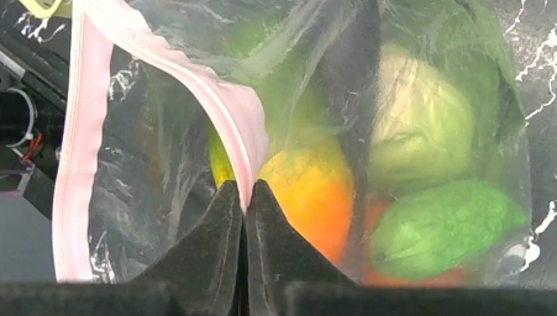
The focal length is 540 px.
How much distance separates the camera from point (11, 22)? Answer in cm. I'd estimate 59.6 centimetres.
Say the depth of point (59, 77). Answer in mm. It's 574 millimetres away.
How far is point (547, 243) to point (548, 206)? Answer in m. Close to 0.027 metres.
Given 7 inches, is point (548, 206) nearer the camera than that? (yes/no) no
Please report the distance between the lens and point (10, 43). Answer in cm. It's about 59.8 centimetres away.
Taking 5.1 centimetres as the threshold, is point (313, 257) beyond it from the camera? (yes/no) yes
